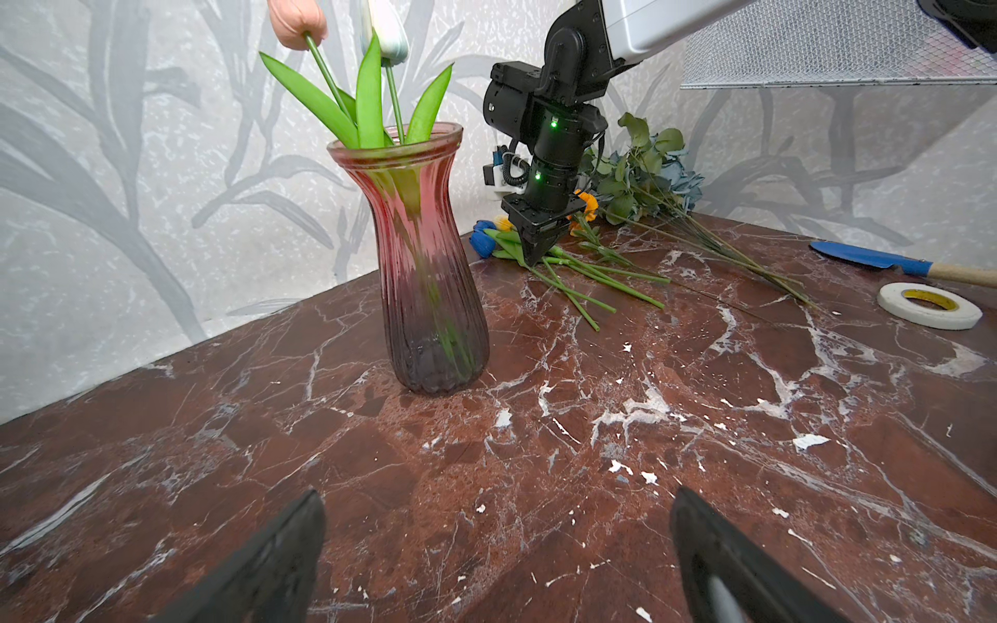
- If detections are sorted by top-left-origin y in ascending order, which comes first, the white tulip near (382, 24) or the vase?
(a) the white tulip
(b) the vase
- (a) the white tulip
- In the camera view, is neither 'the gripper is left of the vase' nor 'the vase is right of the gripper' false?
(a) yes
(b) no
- (b) no
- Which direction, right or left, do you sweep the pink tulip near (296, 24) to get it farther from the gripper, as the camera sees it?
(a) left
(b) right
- (a) left
